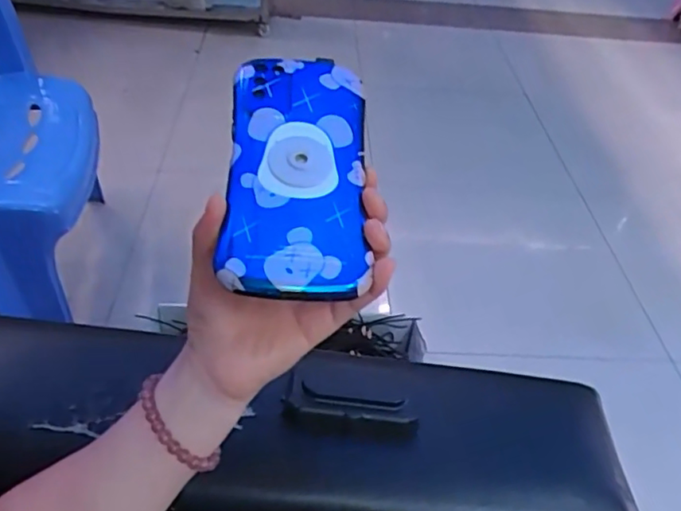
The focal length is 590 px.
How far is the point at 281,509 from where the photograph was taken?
1.484 ft

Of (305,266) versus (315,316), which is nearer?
(305,266)

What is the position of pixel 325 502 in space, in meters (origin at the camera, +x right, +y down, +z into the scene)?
(-0.012, 0.189, 0.453)

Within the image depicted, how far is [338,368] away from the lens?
530 mm

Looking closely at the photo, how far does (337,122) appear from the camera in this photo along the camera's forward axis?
1.172ft

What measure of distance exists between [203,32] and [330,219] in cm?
219.0

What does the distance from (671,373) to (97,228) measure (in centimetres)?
134.8

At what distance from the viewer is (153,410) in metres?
0.356

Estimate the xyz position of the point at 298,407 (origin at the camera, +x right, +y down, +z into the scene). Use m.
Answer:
(-0.033, 0.120, 0.469)

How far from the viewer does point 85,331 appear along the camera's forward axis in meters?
0.524

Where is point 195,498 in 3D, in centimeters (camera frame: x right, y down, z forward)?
(-11.0, 18.4, 44.7)

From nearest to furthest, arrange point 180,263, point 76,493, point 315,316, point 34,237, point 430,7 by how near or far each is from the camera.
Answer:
1. point 315,316
2. point 76,493
3. point 34,237
4. point 180,263
5. point 430,7

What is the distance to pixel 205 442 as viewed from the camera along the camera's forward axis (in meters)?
0.361

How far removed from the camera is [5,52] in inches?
46.04

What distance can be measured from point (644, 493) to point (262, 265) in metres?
1.095

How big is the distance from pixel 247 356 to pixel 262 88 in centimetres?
16.3

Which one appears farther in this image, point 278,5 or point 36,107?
point 278,5

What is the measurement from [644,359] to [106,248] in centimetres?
126.7

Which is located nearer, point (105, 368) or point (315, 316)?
point (315, 316)

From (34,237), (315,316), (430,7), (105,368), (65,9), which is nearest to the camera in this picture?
(315,316)

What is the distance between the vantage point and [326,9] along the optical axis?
100.31 inches

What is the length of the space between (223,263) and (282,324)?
0.198 ft

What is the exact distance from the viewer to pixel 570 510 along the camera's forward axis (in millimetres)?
481
